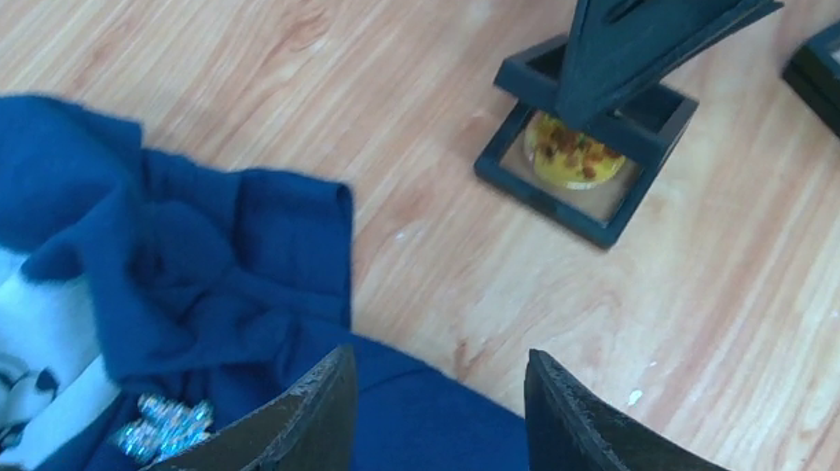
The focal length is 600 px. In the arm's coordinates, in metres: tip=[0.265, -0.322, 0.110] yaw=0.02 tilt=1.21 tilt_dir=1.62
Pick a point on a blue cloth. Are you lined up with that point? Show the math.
Blue cloth: at (21, 177)
Going straight down, the gripper lands at: (457, 402)
Offset right in the picture ≈ -0.143 m
Offset up in the picture ≈ 0.067 m
Picture right, in the arm's axes = (cos(yaw), sin(yaw)) = (cos(0.02), sin(0.02)) = (1.000, 0.020)
Picture up, in the arm's axes = (-sin(yaw), cos(yaw)) = (-0.020, 1.000)
Move = offset right × picture right + offset up × picture up = -0.143 × (1.000, 0.020) + 0.067 × (-0.020, 1.000) = (-0.144, 0.064) m
Goal = tip + move = (0.265, -0.322) + (-0.144, 0.064) = (0.121, -0.258) m
Distance to move = √((-0.144)² + 0.064²) = 0.158 m
Lined up (within 0.02 m)? 0.158 ≥ 0.02, so no
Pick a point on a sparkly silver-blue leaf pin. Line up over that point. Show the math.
Sparkly silver-blue leaf pin: at (171, 427)
Going straight down, the gripper lands at: (457, 402)
Offset right in the picture ≈ -0.104 m
Offset up in the picture ≈ -0.010 m
Picture right, in the arm's axes = (cos(yaw), sin(yaw)) = (cos(0.02), sin(0.02)) = (1.000, 0.020)
Picture up, in the arm's axes = (-sin(yaw), cos(yaw)) = (-0.020, 1.000)
Move = offset right × picture right + offset up × picture up = -0.104 × (1.000, 0.020) + (-0.010) × (-0.020, 1.000) = (-0.104, -0.012) m
Goal = tip + move = (0.265, -0.322) + (-0.104, -0.012) = (0.161, -0.334) m
Distance to move = √((-0.104)² + (-0.012)²) = 0.105 m
Already lined up (within 0.02 m)? 0.105 ≥ 0.02, so no
